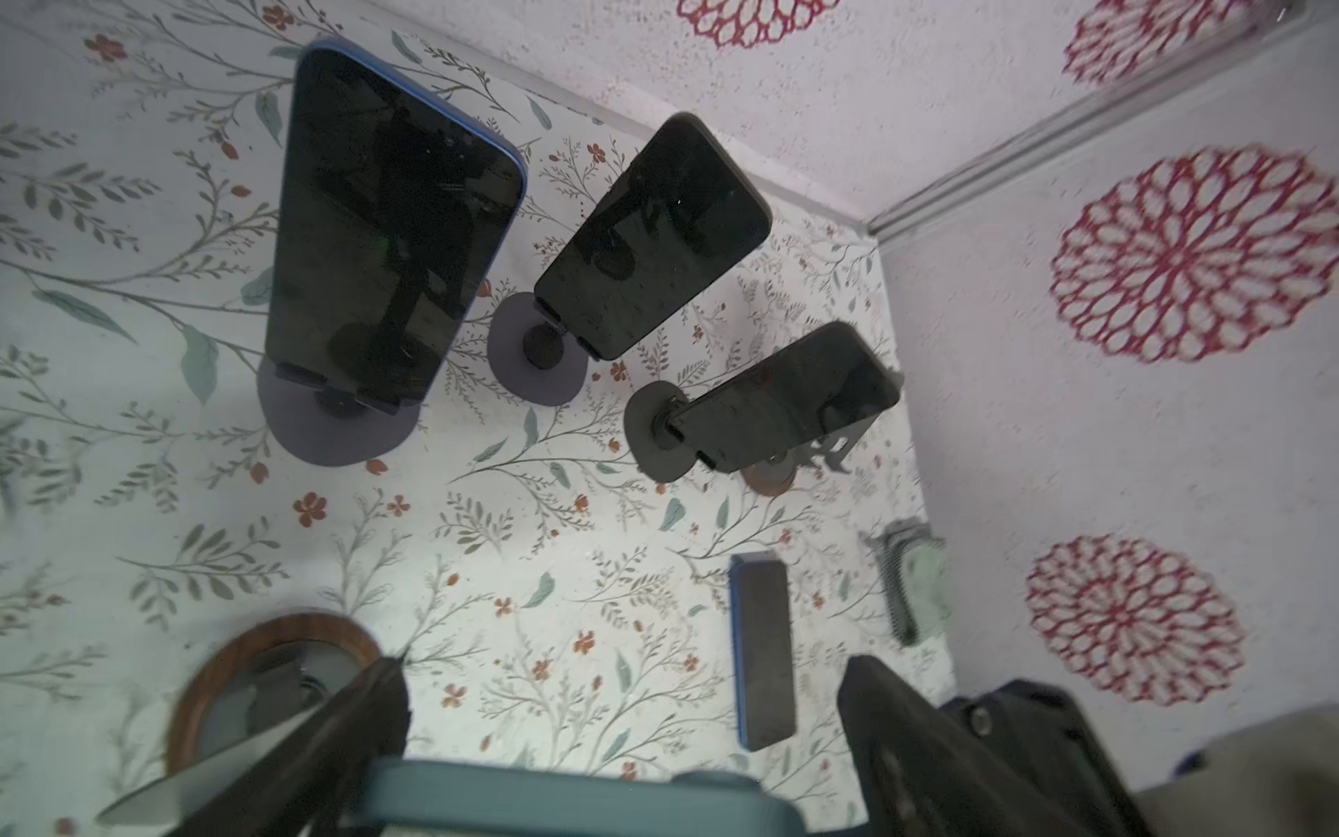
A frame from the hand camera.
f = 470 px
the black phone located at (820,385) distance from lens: 299 mm
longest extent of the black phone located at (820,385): 150 mm
